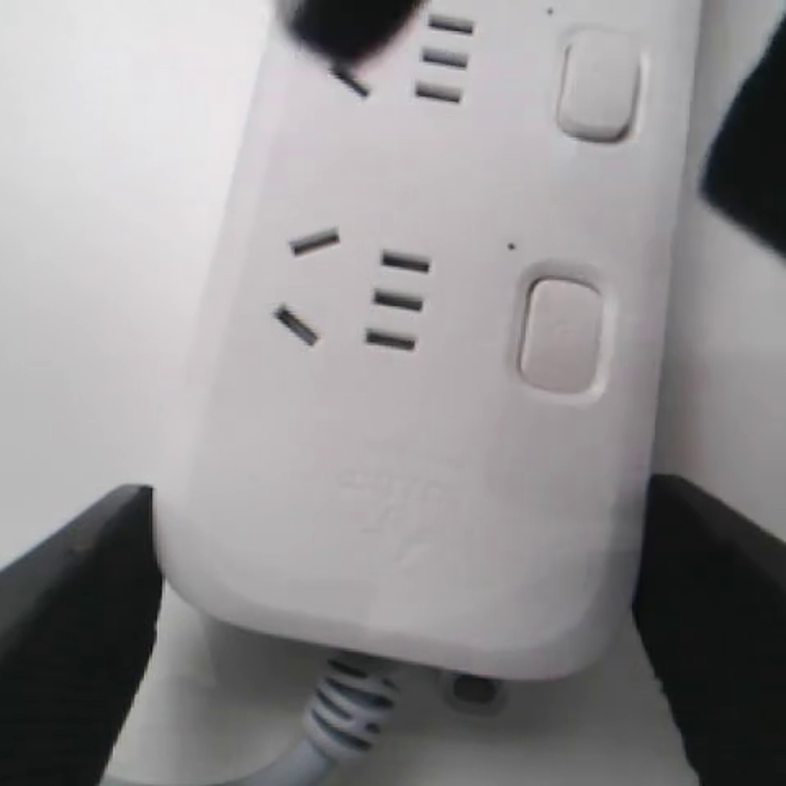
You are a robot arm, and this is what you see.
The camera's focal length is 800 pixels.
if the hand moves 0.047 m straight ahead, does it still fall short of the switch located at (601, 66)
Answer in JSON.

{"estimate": false}

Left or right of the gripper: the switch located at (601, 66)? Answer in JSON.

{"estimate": "right"}

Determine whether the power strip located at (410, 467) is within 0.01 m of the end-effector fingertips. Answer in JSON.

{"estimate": false}

